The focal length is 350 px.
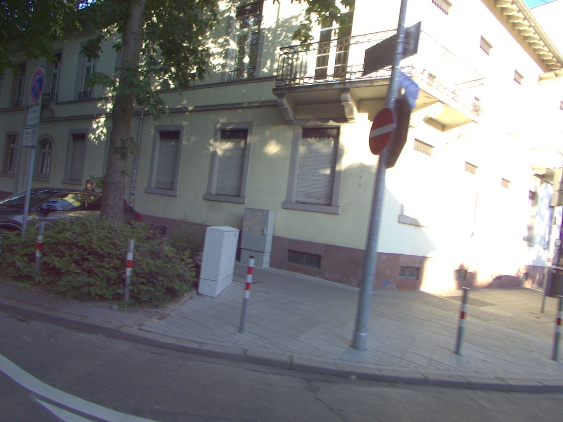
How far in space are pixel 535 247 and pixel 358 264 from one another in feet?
35.5

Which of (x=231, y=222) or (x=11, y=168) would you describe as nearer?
(x=231, y=222)

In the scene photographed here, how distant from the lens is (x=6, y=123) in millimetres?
17376

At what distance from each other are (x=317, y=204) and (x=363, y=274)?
2004 millimetres

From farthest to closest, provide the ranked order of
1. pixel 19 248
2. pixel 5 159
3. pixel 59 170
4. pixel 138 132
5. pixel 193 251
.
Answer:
pixel 5 159
pixel 59 170
pixel 138 132
pixel 193 251
pixel 19 248

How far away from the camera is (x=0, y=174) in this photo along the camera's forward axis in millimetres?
17200

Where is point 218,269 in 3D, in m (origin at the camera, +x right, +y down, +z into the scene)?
(-1.05, 0.95, 5.72)

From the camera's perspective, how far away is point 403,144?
426cm

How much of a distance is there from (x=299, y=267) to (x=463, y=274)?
5.58 metres

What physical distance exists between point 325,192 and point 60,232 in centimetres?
590

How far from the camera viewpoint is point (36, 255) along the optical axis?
493 cm

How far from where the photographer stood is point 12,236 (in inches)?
213

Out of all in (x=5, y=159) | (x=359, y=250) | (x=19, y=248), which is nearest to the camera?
(x=19, y=248)

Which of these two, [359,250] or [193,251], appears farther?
[359,250]

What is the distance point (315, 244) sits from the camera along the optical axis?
858 cm

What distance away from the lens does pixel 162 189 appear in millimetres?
11646

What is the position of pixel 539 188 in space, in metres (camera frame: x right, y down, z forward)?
(10.26, -0.85, 14.44)

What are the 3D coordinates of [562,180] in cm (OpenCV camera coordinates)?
(690, -70, 894)

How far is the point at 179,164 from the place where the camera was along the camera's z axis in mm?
11032

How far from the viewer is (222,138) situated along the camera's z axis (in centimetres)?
1040

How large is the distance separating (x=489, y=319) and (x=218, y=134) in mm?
8139

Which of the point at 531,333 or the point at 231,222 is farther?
the point at 231,222

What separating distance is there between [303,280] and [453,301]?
3684 millimetres
